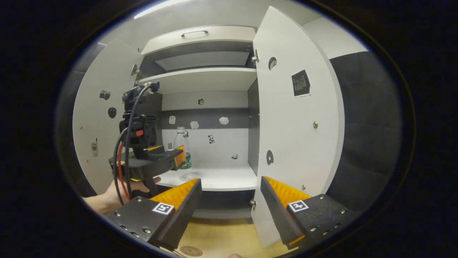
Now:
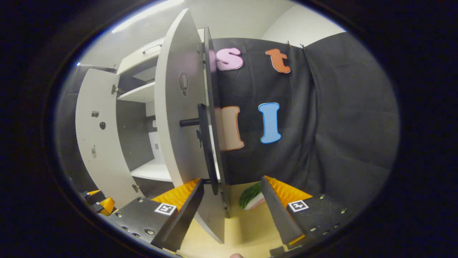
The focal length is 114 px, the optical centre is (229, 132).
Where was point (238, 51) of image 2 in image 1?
hidden
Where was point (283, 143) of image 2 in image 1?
hidden
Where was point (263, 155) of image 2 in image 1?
hidden
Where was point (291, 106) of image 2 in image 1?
hidden
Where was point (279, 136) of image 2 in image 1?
hidden
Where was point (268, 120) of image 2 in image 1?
hidden
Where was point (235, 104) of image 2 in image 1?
hidden
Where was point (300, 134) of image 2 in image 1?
hidden
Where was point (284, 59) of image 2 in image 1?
hidden
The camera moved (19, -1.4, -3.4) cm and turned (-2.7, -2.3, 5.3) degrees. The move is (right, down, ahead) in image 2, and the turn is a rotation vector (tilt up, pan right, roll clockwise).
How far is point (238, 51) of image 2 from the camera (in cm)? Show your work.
In image 1: hidden, so can't triangulate
Estimated depth ≈ 64.0 cm
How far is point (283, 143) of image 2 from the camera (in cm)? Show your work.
In image 1: hidden, so can't triangulate
Estimated depth ≈ 77.6 cm
